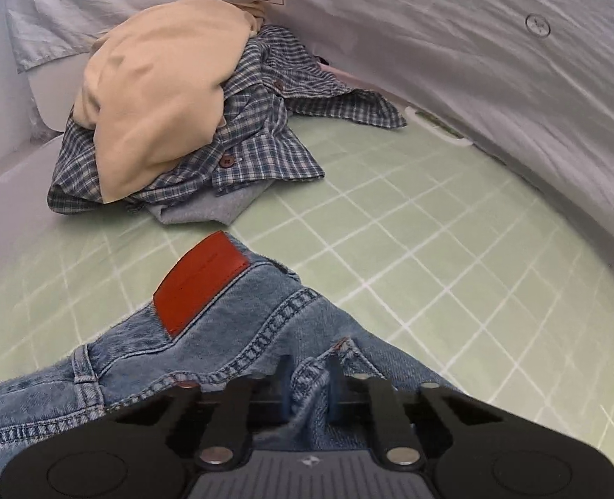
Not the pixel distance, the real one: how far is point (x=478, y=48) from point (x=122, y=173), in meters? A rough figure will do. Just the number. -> 0.35
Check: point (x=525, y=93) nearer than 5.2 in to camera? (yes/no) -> no
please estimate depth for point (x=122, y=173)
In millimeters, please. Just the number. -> 190
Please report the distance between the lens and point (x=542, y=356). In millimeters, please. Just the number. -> 164
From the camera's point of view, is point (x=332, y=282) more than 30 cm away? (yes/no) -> no
